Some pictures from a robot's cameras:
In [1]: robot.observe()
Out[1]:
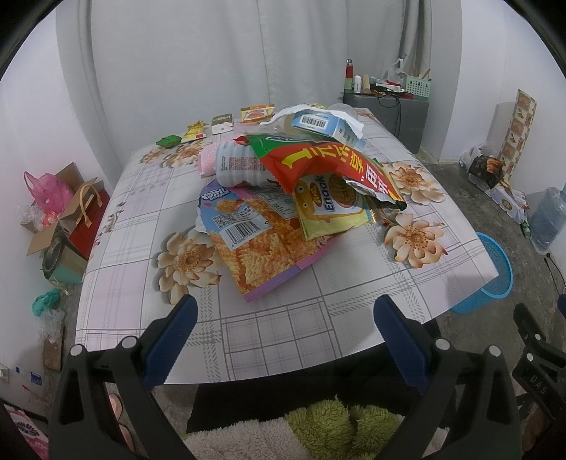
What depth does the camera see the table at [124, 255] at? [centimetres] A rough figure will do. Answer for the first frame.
26 cm from the camera.
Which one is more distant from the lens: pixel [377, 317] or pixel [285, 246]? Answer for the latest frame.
Pixel [285, 246] is the farther one.
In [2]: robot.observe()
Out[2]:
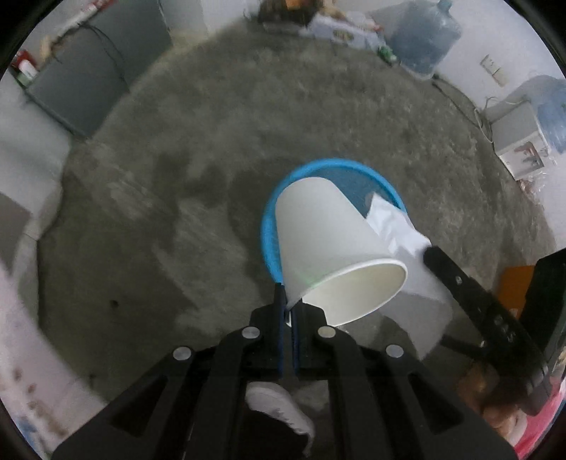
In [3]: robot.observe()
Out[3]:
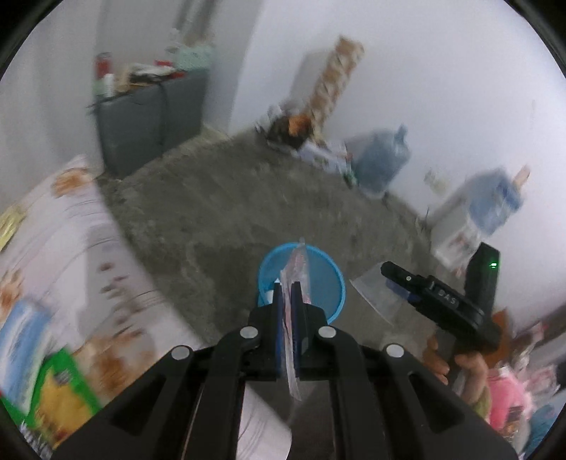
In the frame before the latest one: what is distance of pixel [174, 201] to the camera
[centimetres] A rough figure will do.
Around 52 cm.
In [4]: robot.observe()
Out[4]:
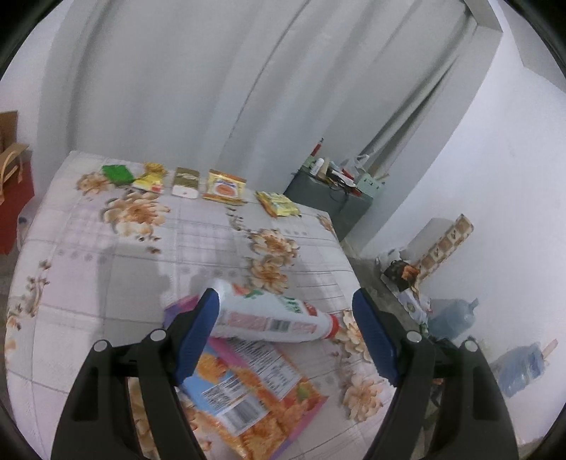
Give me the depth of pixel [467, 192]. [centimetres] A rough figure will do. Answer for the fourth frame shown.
About 130 cm.
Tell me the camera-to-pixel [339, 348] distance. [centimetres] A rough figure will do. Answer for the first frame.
17 cm.
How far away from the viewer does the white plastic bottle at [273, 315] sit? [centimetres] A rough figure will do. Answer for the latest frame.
That's 22 cm.
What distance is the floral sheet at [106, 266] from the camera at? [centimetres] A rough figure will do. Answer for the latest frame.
The floral sheet at [106, 266] sits about 22 cm away.
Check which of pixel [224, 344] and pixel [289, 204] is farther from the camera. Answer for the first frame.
It's pixel [289, 204].
